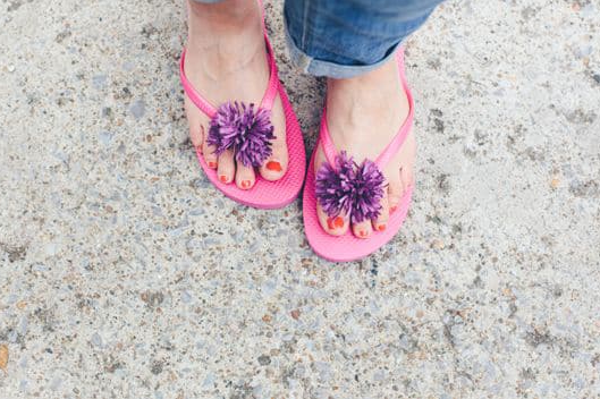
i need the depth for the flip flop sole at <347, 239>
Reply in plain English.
Approximately 948 millimeters.

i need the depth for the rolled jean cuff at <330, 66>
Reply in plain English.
Approximately 800 millimeters.

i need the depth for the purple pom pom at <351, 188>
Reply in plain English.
Approximately 922 millimeters.

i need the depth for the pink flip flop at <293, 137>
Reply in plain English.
Approximately 985 millimeters.

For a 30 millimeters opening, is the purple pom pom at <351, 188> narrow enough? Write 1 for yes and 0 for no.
0

